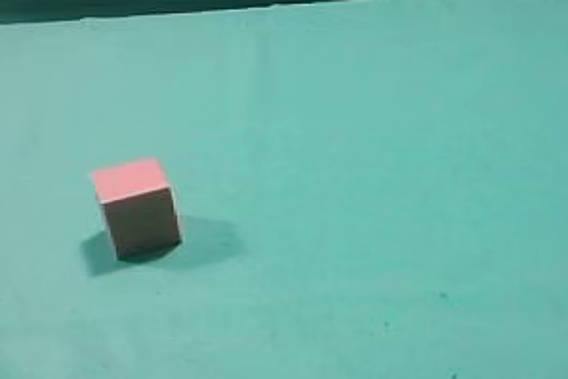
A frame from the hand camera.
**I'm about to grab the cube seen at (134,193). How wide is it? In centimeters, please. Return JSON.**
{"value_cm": 2.8}

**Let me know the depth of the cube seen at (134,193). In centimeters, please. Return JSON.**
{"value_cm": 38.2}

